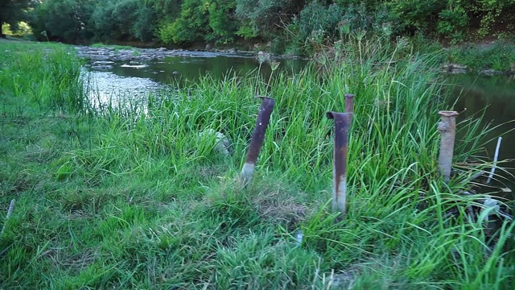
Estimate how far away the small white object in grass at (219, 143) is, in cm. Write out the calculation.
Endpoints: (200, 132), (228, 154)
Real size ≈ 34.1 cm
Size in pixels = sqrt((228 - 200)^2 + (154 - 132)^2) = 36 px
Focal length ≈ 420 px
Depth = focal length * real size / size in pixels = 420 * 34.1 / 36 = 397.8 cm
